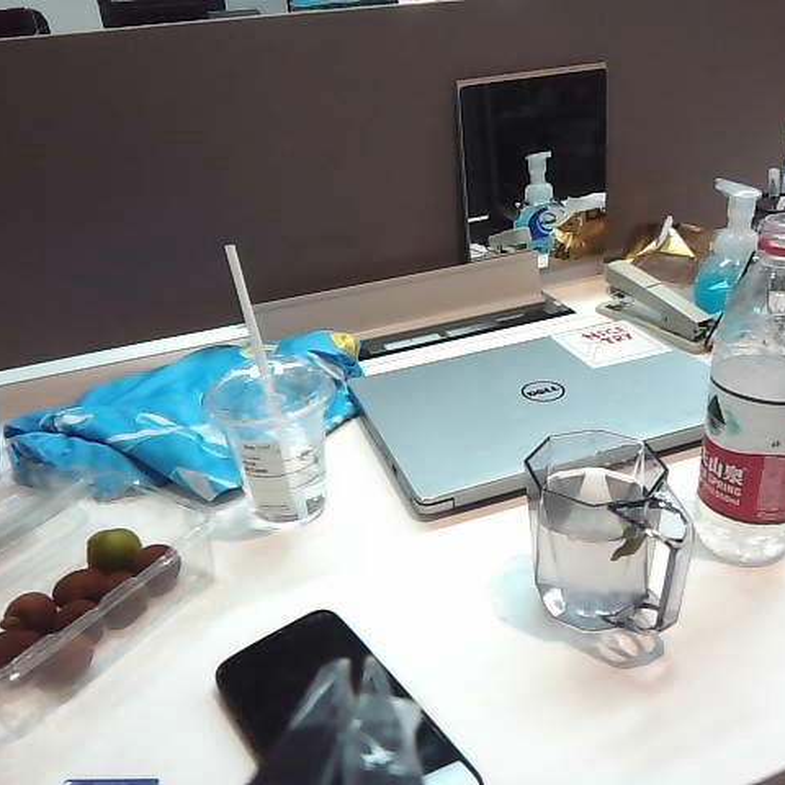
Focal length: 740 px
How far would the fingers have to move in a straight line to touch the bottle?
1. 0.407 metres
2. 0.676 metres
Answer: 1.
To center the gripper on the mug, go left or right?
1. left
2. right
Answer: 2.
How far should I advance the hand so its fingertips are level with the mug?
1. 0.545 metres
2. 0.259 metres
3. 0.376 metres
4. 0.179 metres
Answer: 2.
